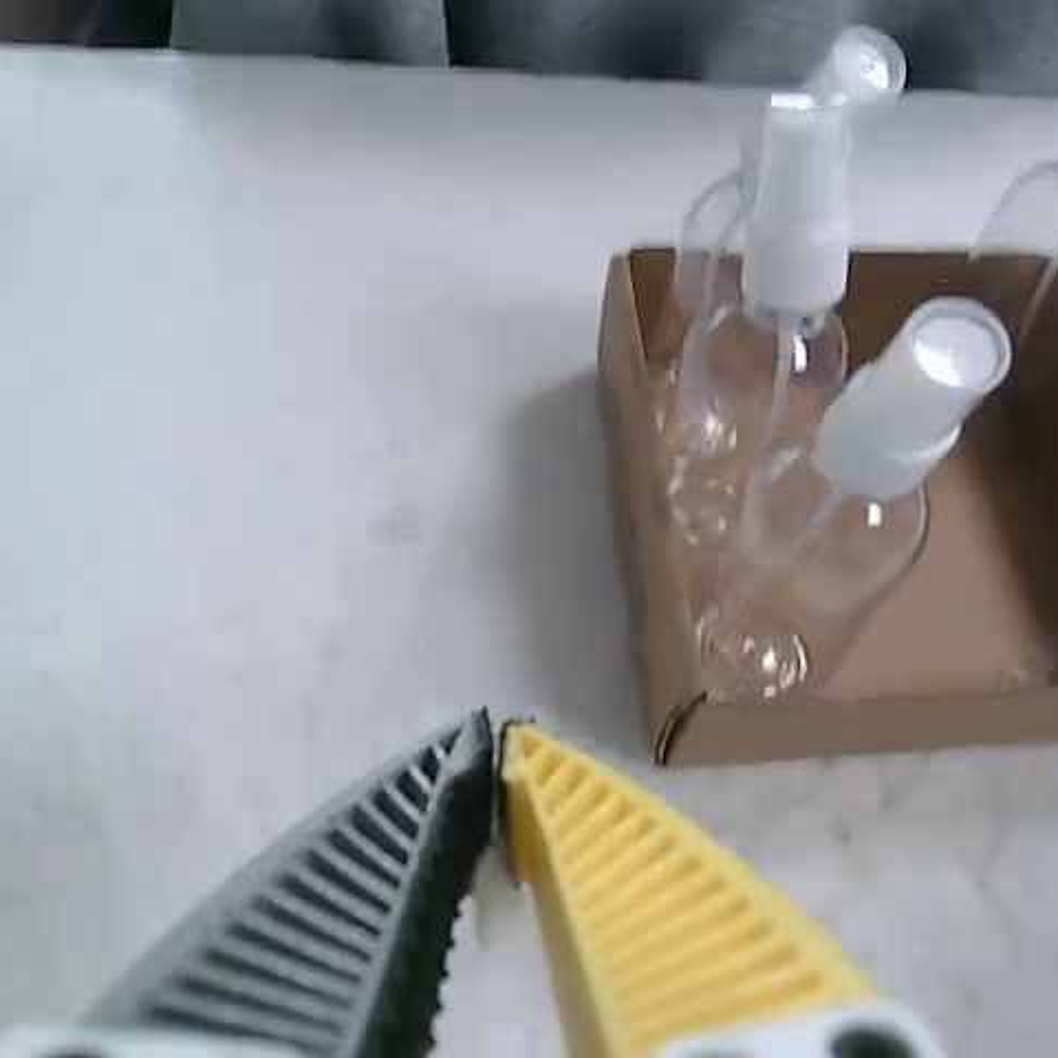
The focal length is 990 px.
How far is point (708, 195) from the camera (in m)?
0.275
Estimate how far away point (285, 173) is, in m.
0.383
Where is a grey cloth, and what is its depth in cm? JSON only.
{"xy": [988, 45], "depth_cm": 45.6}
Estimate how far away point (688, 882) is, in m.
0.100
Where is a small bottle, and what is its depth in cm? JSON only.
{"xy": [832, 530], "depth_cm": 21.6}
